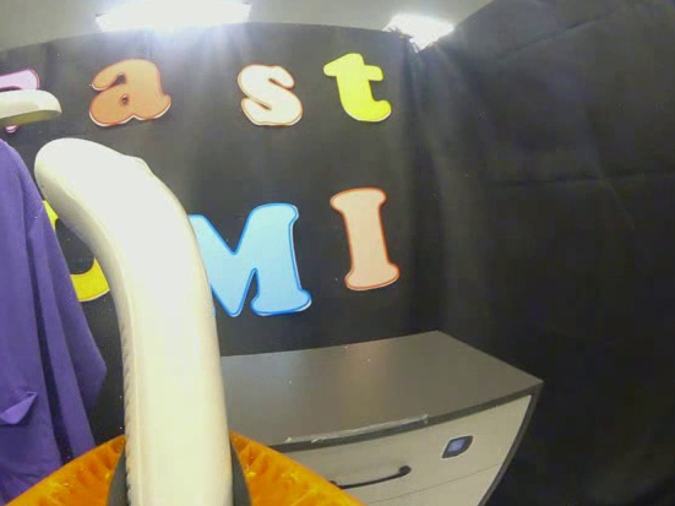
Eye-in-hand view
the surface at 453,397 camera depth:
427 millimetres
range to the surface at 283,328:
967 millimetres
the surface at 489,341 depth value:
998 millimetres
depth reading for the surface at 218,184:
953 millimetres
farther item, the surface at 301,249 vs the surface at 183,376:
the surface at 301,249
